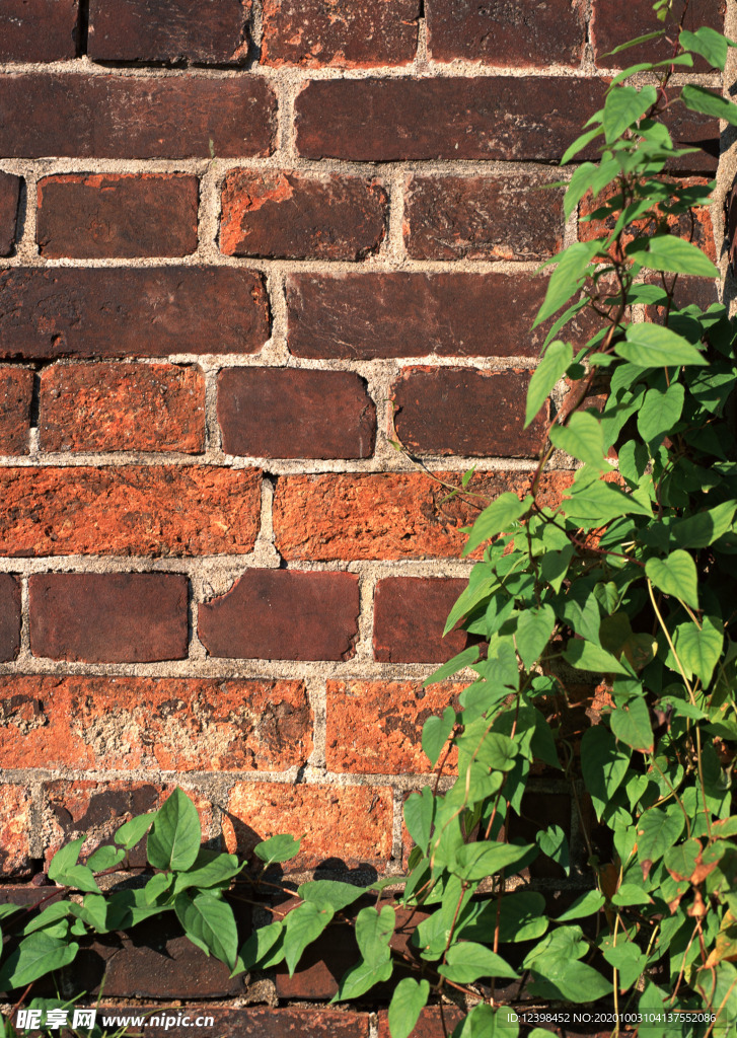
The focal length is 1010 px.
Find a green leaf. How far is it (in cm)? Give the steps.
Location: (656, 348)
Edges: (617, 343), (704, 358)
Span in the image = sqrt((704 - 617)^2 + (358 - 343)^2) = 88 px
True span: about 5.6 cm
Distance = focal length * true span / span in the image = 1010 * 5.6 / 88 = 64.3 cm
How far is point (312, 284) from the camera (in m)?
0.82
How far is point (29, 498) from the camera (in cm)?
82.1
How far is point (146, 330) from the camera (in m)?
0.82
